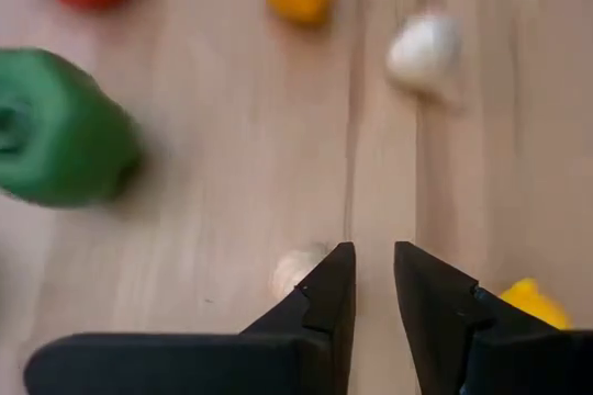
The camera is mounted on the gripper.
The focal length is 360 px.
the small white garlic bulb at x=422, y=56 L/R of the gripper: Right.
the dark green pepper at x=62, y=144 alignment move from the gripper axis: 14.3 cm to the left, then 2.3 cm up.
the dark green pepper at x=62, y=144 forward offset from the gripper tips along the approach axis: 7.1 cm.
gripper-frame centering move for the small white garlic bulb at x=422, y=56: 3.9 cm to the right, then 6.4 cm up.
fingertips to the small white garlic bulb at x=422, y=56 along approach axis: 13.4 cm.
